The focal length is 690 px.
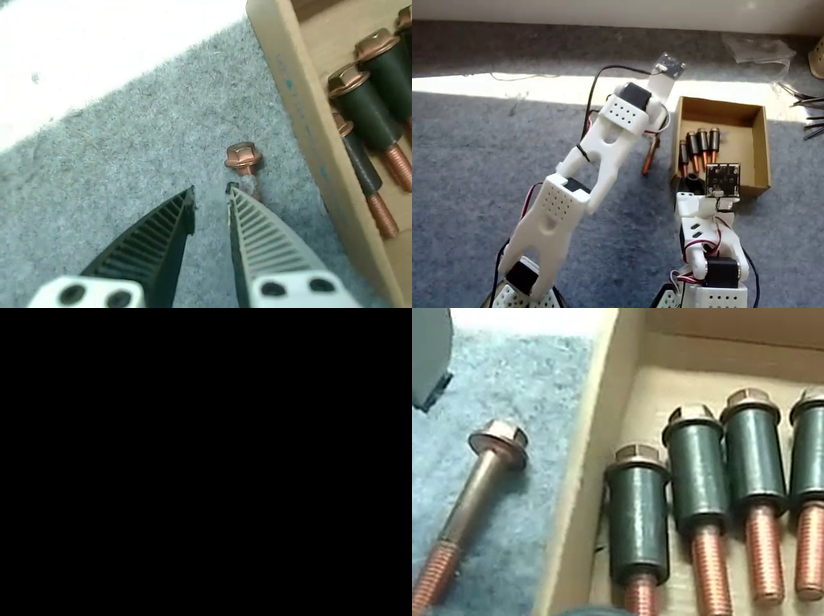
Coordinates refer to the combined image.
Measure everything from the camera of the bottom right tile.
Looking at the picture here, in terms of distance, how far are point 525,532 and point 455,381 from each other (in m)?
0.072

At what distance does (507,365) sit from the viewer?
0.268 meters

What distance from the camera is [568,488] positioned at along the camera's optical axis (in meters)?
0.171

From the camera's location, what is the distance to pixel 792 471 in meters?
0.224

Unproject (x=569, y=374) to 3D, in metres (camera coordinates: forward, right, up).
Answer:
(0.265, -0.018, 0.032)

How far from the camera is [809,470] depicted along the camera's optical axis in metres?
0.217

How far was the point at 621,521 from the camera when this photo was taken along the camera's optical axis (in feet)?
0.677

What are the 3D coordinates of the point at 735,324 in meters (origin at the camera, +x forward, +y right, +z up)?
(0.267, 0.044, 0.051)

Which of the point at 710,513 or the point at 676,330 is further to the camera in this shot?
the point at 676,330

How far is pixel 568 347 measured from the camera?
0.274 metres

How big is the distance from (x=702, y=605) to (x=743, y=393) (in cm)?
7.5

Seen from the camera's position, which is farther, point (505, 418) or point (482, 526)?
point (505, 418)

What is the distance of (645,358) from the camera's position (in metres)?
0.269

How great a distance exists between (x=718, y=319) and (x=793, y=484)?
0.258 feet

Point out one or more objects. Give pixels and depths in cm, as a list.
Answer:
- copper bolt [462,526]: 21.5 cm

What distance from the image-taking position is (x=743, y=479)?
216mm

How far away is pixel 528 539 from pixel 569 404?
5.8 cm

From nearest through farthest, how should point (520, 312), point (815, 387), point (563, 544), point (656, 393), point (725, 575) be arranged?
point (563, 544) < point (725, 575) < point (815, 387) < point (656, 393) < point (520, 312)
